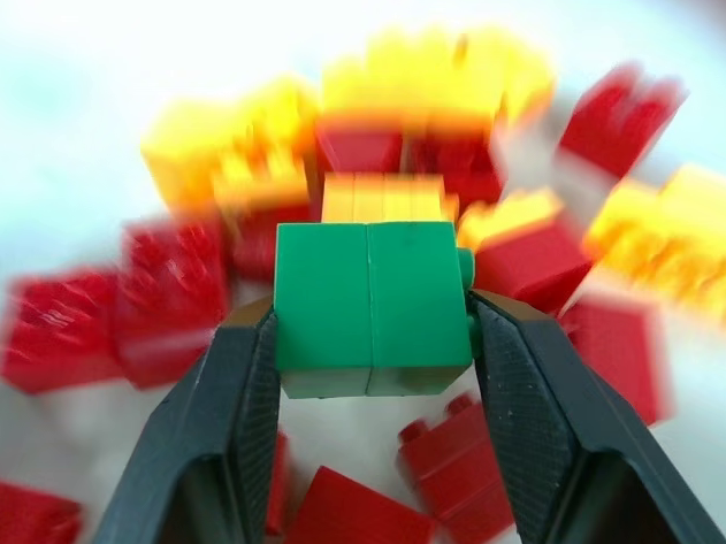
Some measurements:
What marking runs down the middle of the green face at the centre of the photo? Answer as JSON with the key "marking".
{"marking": "vertical seam line"}

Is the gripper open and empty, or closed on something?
Closed on something

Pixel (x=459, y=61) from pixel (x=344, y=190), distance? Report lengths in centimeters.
approx 8.8 cm

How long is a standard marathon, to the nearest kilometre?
About 42 kilometres

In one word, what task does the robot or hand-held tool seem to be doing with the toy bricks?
Picking

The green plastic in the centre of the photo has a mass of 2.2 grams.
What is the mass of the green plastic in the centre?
2.2 grams

